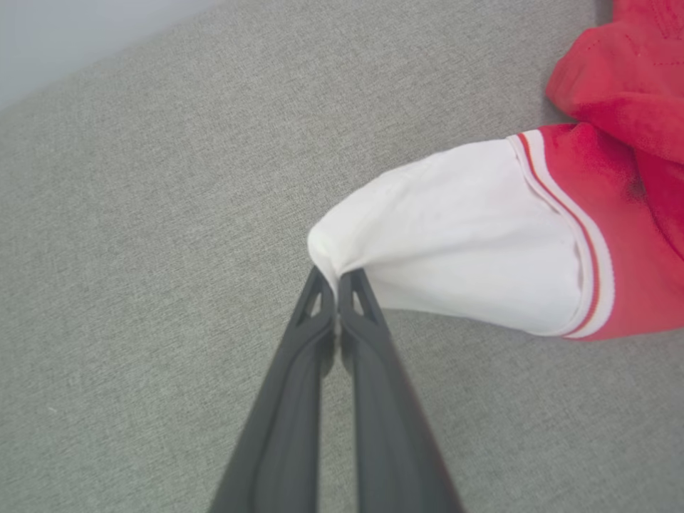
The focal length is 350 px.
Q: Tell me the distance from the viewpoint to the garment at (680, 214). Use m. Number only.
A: 0.150
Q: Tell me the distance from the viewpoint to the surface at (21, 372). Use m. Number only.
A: 0.206
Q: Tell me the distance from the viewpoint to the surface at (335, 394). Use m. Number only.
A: 0.178
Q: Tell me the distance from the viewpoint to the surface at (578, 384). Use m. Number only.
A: 0.170
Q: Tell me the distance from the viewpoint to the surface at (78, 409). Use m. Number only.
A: 0.194
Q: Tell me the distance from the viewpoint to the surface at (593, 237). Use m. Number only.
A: 0.151
